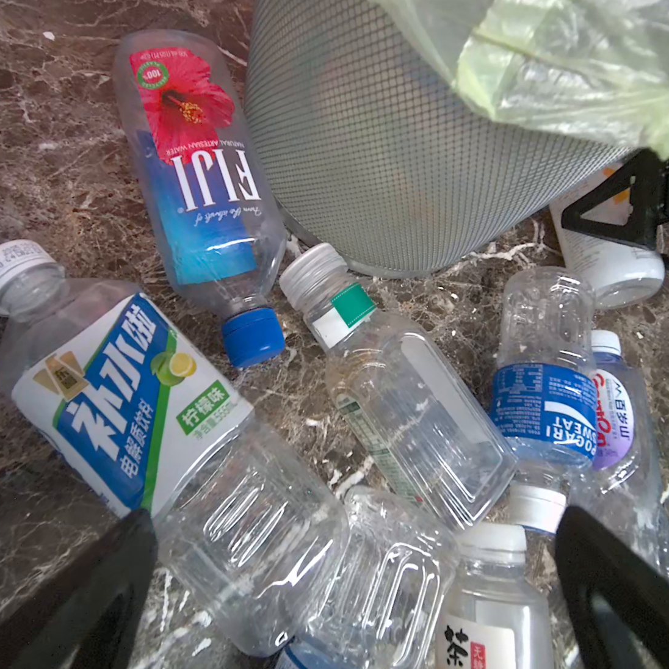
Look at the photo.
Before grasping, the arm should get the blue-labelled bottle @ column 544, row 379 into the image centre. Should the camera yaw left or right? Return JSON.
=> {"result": "right"}
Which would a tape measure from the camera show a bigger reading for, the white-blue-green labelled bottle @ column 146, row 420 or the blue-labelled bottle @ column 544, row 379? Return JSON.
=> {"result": "the blue-labelled bottle"}
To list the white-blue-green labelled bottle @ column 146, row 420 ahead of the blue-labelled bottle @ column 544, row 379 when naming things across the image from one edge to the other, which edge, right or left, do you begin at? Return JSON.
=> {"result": "left"}
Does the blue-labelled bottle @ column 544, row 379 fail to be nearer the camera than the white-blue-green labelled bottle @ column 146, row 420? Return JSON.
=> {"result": "yes"}
